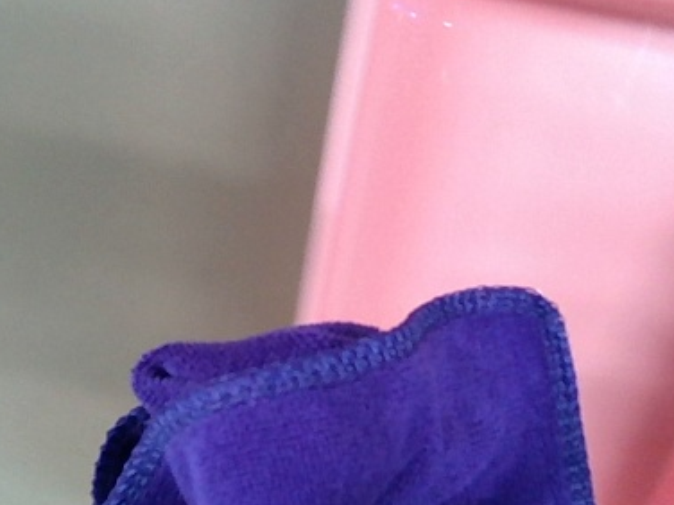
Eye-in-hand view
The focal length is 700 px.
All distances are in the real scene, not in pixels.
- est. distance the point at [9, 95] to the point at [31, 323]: 0.134 m
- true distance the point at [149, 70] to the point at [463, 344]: 0.267 m
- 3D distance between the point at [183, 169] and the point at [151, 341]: 0.109 m
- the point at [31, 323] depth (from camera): 0.415 m
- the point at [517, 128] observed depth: 0.351 m
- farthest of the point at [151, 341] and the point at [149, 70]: the point at [151, 341]
